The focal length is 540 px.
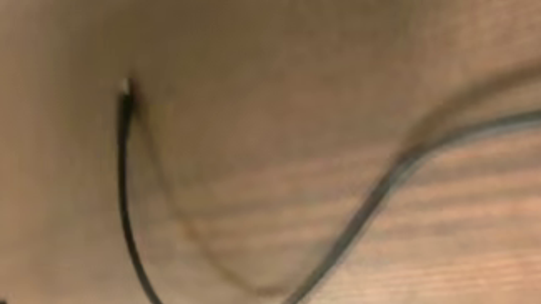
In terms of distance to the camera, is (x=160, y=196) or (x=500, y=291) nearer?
(x=500, y=291)

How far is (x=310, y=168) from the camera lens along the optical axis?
0.23m

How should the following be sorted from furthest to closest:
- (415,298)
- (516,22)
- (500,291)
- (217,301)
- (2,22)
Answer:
1. (2,22)
2. (217,301)
3. (415,298)
4. (500,291)
5. (516,22)

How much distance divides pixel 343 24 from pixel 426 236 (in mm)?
87

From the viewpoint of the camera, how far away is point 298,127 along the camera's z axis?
227 millimetres

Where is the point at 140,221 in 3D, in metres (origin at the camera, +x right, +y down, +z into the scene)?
(-0.072, 0.039, 0.304)

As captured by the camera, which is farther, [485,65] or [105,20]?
[105,20]

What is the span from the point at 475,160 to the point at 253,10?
0.11 m

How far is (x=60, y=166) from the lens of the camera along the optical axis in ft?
1.11

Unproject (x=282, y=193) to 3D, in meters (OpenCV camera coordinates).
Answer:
(0.005, 0.018, 0.240)

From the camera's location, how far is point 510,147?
0.588ft

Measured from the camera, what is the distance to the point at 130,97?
0.28m

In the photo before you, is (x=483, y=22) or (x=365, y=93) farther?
(x=365, y=93)

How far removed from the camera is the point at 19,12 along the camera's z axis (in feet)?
1.08

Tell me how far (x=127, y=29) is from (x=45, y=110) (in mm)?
96

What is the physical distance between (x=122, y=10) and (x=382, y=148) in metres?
0.15

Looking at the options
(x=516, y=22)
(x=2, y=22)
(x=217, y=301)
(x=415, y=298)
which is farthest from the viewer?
(x=2, y=22)

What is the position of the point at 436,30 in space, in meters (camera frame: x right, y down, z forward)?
(0.057, -0.042, 0.184)

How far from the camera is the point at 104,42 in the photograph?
0.946 ft

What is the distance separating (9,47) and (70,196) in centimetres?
10.4

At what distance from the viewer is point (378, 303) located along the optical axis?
0.22 metres

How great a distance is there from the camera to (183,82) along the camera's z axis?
0.26 metres

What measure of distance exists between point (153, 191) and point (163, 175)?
14mm
